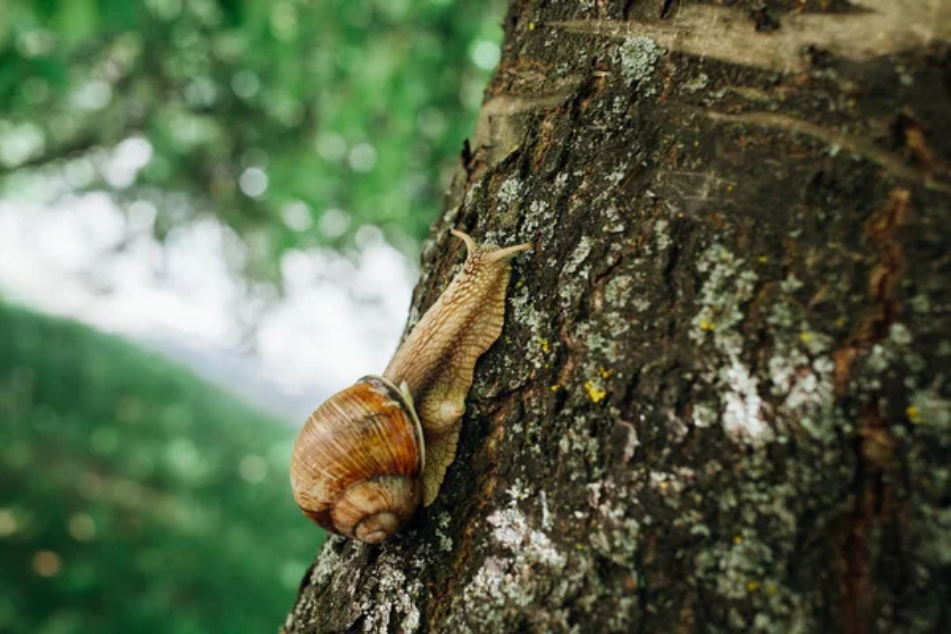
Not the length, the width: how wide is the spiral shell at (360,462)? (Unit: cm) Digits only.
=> 3.8
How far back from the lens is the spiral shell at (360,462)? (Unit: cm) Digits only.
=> 21.3
